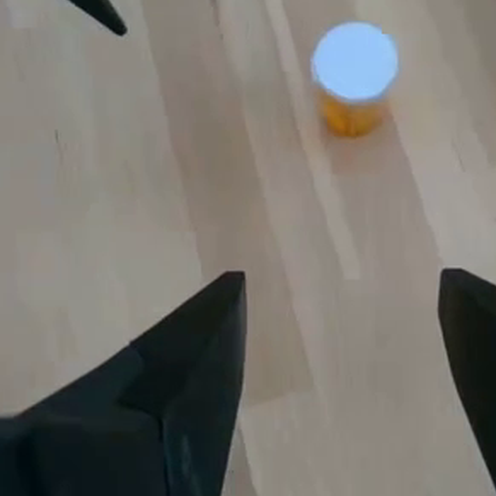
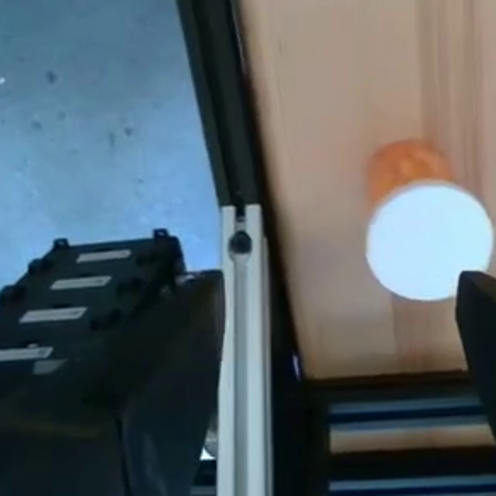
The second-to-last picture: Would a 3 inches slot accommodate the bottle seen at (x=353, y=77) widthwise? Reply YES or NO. YES
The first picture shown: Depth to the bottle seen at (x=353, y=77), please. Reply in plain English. The bottle seen at (x=353, y=77) sits about 11.6 inches away.
